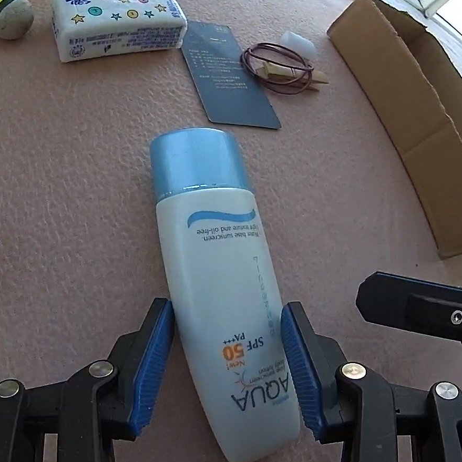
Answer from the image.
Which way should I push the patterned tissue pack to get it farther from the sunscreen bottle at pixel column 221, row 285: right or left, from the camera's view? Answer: left
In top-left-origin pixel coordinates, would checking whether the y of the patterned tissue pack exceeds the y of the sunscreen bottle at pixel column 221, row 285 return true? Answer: no
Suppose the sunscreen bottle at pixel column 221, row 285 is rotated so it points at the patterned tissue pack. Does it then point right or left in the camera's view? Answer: left
